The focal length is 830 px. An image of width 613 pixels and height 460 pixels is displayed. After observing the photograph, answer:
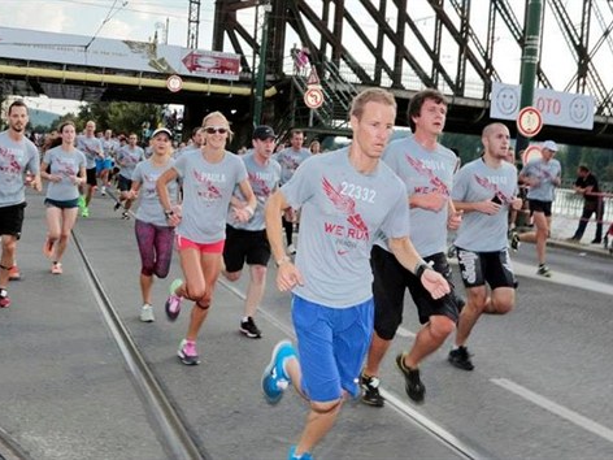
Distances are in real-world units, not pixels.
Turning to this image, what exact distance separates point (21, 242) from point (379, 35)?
138 feet

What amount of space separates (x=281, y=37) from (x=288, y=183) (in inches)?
1663

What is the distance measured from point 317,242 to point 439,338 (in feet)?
5.21

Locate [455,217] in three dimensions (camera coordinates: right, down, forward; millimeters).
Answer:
(989, -82, 5587)

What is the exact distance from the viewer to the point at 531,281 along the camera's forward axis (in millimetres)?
11673

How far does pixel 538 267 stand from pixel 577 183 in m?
6.92

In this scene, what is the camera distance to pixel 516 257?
1487cm

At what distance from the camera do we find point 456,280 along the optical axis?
11.2 meters

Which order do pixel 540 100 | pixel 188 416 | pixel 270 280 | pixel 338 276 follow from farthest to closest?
pixel 540 100 → pixel 270 280 → pixel 188 416 → pixel 338 276

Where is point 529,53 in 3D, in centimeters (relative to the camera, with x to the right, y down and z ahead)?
(461, -365, 1743)

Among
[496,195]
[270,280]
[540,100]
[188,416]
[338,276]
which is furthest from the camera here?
[540,100]

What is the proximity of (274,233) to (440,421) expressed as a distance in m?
1.71

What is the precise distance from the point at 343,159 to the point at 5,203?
5145 millimetres

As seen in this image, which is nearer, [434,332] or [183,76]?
[434,332]

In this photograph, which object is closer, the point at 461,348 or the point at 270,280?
the point at 461,348

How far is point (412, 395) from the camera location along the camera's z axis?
5.20 meters

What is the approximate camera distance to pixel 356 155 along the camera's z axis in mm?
3924

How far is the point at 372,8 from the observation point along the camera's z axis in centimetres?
5106

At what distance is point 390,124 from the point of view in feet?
12.4

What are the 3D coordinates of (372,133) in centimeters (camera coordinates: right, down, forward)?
(30, -44, 377)

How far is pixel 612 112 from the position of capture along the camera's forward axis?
62403 millimetres

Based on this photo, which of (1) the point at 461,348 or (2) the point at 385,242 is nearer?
(2) the point at 385,242

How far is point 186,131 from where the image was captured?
46090mm
